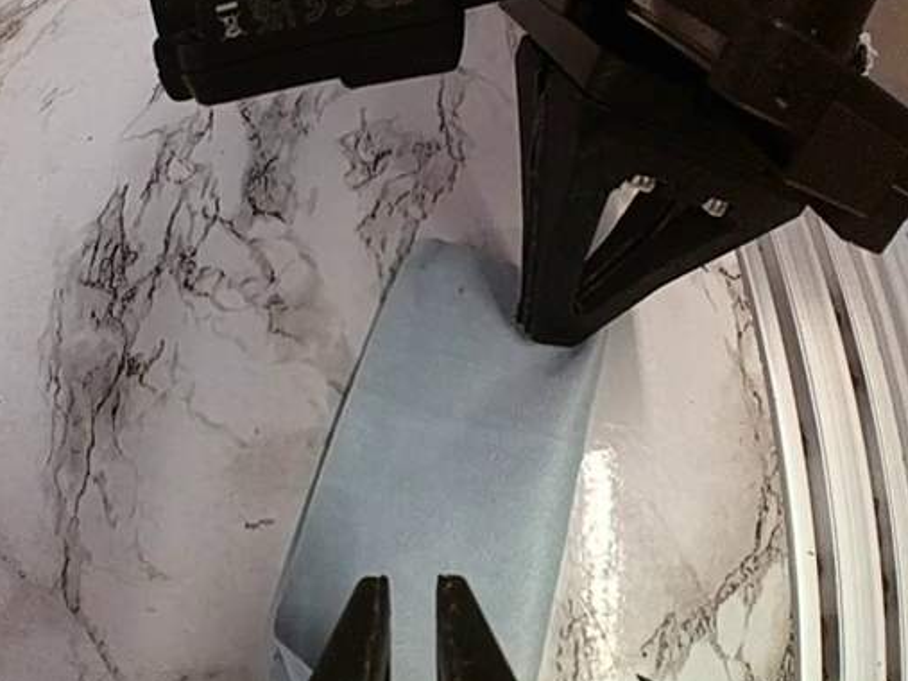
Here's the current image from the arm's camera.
Could you work out how far sideways the hand needs to shift to line up with the light blue cloth @ (454, 457) (centimetres)? Answer in JSON. Positive means right.
Answer:
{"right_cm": 1.1}
Need depth of the light blue cloth @ (454, 457) from the camera. Report lengths in centimetres. Answer in JSON.
Answer:
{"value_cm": 15.4}
